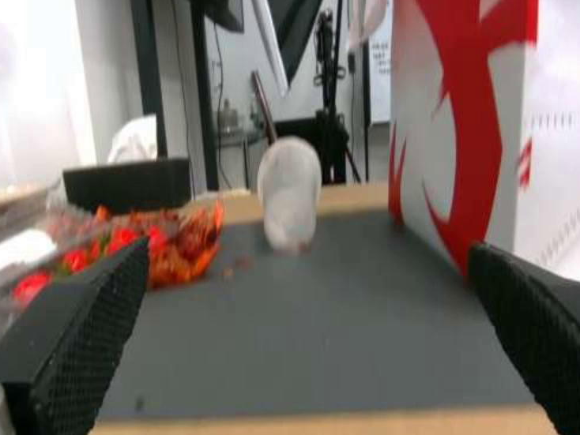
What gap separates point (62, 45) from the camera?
2.663ft

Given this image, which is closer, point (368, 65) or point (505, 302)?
point (505, 302)

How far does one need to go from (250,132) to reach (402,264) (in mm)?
1773

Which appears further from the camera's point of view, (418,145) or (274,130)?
(274,130)

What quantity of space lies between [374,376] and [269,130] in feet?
8.180

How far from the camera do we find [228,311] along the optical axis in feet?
1.034

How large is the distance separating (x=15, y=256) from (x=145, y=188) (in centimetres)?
35.8

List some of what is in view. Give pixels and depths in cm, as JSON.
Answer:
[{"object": "cup", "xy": [288, 191], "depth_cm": 42.3}]

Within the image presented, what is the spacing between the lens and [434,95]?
0.345 meters

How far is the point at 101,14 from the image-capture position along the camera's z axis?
0.895m

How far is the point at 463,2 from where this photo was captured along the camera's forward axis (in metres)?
0.288

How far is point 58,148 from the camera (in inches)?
32.31

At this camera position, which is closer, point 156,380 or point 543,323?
point 543,323

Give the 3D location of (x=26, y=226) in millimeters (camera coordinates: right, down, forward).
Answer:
(-320, 9, 453)

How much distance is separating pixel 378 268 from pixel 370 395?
16.8 cm

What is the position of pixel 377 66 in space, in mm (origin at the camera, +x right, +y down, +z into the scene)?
(567, -736, 2556)

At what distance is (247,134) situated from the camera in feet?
6.558

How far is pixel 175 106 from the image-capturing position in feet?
3.883
